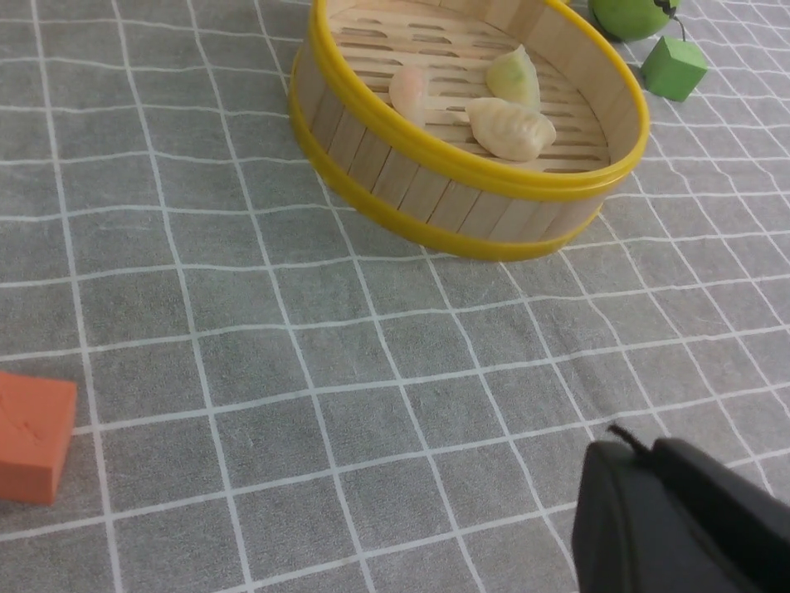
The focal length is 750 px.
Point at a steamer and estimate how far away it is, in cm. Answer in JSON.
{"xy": [460, 178], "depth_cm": 40.5}
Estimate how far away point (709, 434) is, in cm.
43.4
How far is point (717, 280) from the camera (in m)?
0.532
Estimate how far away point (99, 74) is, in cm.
45.3
